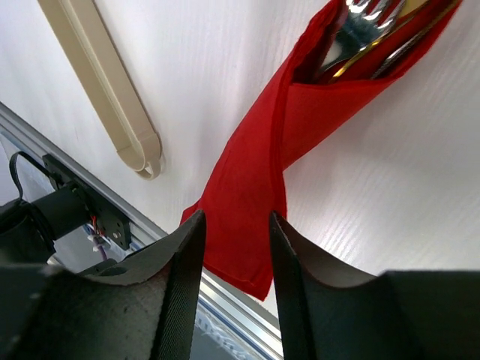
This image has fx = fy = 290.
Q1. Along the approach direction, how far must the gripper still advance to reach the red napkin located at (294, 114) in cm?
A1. 2.3

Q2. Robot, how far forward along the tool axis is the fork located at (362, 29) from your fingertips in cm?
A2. 4.8

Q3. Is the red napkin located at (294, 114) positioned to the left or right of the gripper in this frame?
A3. right

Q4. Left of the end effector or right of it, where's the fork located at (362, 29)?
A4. right

